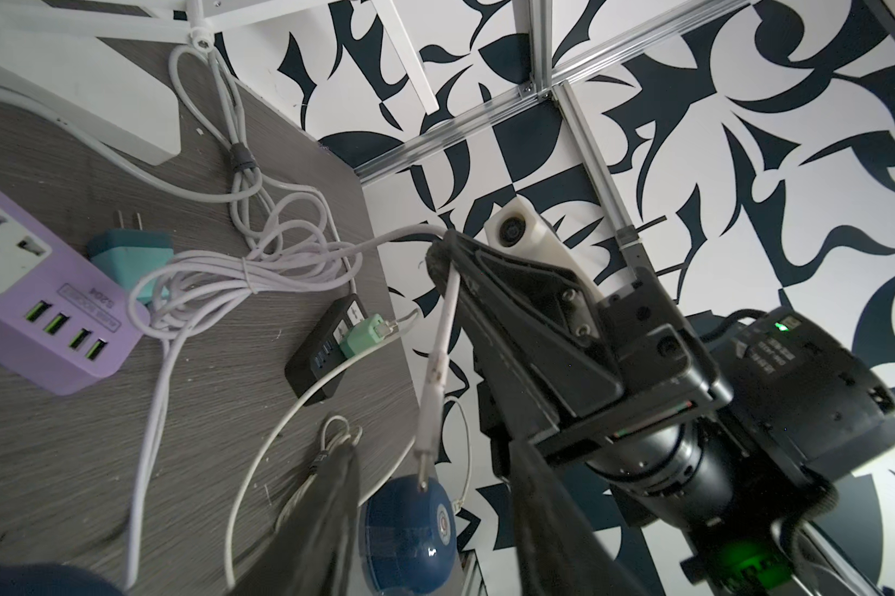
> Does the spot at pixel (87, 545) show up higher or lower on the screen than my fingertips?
The spot at pixel (87, 545) is lower in the image.
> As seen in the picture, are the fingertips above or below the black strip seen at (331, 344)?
The fingertips appear below the black strip seen at (331, 344) in the picture.
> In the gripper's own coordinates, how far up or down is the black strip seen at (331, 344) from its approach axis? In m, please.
It's 0.18 m down in the gripper's frame.
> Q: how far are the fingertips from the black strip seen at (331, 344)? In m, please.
Distance is 0.34 m.
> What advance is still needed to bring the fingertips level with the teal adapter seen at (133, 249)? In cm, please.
15 cm along the approach axis.
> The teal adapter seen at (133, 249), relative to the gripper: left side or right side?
Going by the photo, left.
